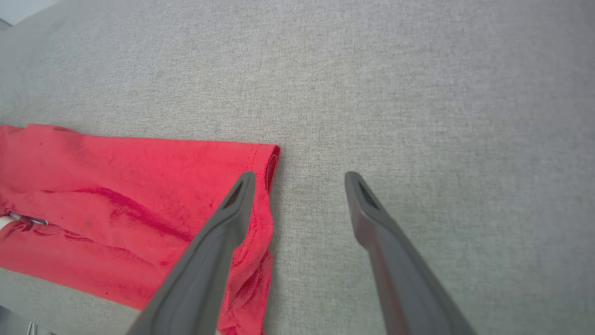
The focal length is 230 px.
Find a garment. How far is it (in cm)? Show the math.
Position in the image: (115, 185)
Opposite edges: (127, 305), (141, 138)
Size in the image = √((141 - 127)² + (305 - 138)²) = 168 px
True size ≈ 13.4 cm
Depth = focal length × true size / size in the image = 230 × 13.4 / 168 = 18.3 cm
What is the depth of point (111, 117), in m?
0.219
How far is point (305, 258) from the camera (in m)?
0.148
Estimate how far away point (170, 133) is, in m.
0.194
